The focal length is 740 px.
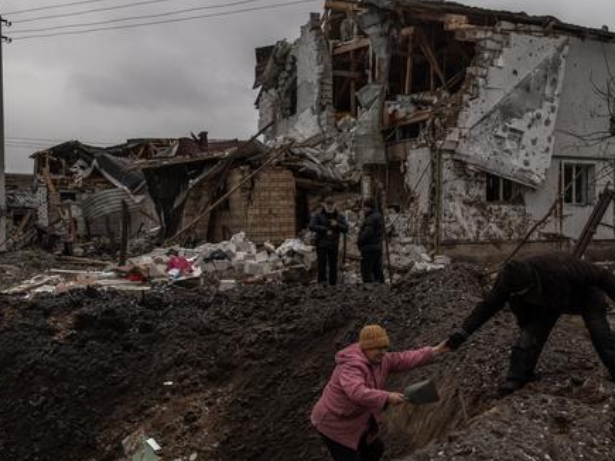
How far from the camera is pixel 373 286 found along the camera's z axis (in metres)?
10.2

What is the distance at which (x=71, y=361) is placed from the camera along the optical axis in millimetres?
8881

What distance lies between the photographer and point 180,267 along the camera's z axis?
14.1 metres

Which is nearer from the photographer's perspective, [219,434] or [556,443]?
[556,443]

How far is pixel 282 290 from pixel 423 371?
15.4 ft

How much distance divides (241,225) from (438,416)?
13091 mm

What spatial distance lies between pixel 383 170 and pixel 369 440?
14.0m

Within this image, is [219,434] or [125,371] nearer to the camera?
[219,434]

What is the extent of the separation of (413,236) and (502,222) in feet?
6.97

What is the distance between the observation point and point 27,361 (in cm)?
906

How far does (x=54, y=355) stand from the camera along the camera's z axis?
357 inches

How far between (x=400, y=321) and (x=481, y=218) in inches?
369

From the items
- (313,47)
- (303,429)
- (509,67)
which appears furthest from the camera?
(313,47)

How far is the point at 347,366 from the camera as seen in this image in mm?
4402

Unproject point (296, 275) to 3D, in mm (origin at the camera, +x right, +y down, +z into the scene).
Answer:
(-215, 853, 14118)

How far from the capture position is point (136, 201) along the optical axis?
2392 centimetres

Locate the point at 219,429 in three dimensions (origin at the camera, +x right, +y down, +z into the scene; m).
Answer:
(-0.85, 1.93, 7.19)

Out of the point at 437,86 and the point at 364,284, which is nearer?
the point at 364,284

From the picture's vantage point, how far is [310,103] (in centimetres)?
1985

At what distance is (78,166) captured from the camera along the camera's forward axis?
3369 cm

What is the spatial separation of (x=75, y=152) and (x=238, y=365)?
27778 millimetres

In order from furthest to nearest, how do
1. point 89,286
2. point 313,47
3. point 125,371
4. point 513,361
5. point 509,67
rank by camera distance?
point 313,47 > point 509,67 > point 89,286 > point 125,371 > point 513,361

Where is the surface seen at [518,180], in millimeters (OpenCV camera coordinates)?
(4841, -1154, 16771)
